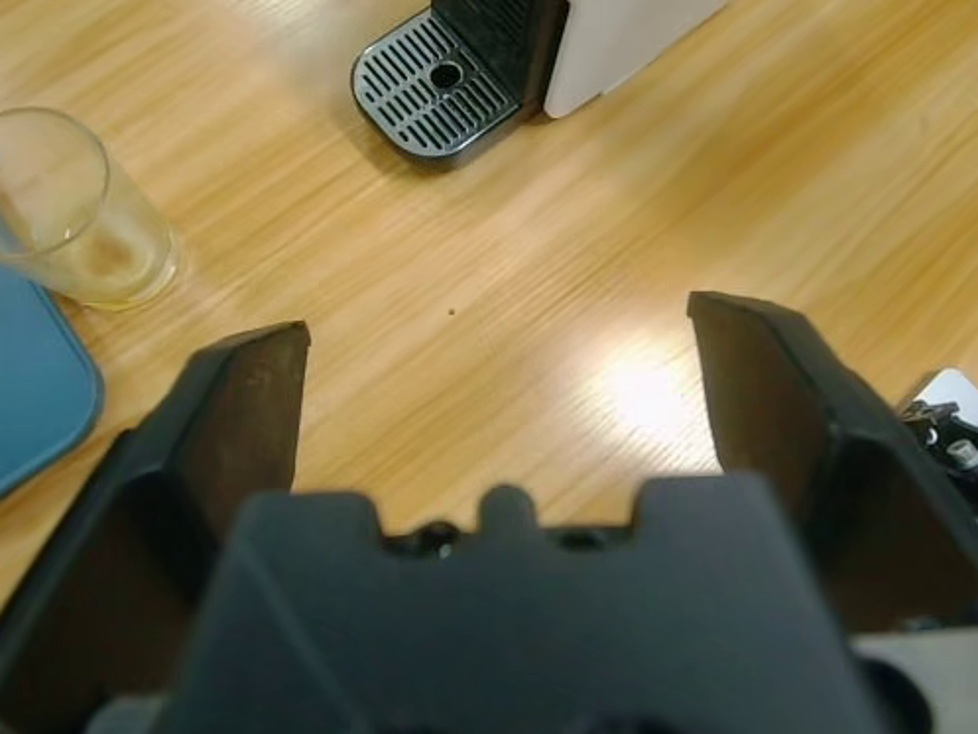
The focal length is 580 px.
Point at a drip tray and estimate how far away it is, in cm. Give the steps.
Location: (426, 89)
Edge pixels: (380, 40), (473, 141)
Size in the image = sqrt((473 - 380)**2 + (141 - 40)**2) = 137 px
Actual size ~ 8.2 cm
Distance from the camera = focal length * actual size / size in the image = 580 * 8.2 / 137 = 34.7 cm
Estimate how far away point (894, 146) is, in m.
0.390
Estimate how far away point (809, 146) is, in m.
0.384
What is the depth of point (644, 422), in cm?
33.7
